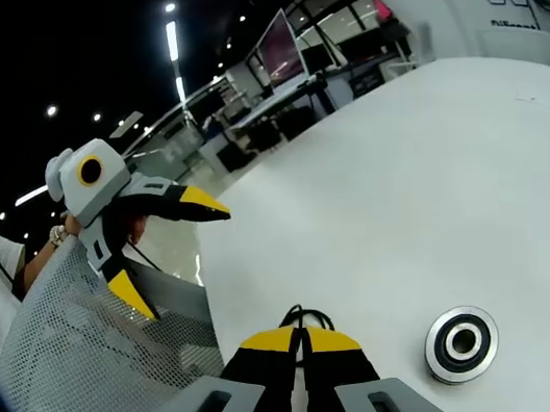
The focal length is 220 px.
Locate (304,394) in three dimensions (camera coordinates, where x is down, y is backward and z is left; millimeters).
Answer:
(117, -99, -15)

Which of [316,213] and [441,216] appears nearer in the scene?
[441,216]

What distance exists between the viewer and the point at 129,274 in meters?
0.154

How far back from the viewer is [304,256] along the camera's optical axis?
0.201 m

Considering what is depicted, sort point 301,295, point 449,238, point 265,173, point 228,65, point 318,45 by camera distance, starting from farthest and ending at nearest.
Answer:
point 228,65, point 318,45, point 265,173, point 301,295, point 449,238

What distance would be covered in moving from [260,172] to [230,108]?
3.620 metres

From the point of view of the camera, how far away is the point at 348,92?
1734 mm

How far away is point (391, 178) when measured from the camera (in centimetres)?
21.5

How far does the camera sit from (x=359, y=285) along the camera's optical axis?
144 mm

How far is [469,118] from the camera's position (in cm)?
21.0

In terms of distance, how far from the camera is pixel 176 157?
4.459 metres

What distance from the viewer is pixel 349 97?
1.754 m

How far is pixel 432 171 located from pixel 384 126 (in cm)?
17.4

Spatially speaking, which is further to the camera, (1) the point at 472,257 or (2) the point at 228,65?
(2) the point at 228,65

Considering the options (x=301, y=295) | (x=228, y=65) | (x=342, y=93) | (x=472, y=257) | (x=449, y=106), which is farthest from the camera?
(x=228, y=65)

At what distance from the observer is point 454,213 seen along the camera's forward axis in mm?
134

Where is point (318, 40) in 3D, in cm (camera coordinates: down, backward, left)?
(-292.3, -300.1, -64.9)

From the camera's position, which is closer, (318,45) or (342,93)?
(342,93)

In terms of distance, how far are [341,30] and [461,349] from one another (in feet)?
12.764

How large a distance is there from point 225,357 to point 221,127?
341.5 cm

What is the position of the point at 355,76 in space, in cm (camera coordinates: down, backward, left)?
(-120.5, -167.2, -69.9)

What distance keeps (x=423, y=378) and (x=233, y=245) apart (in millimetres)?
260

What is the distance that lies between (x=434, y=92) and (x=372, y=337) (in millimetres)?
499
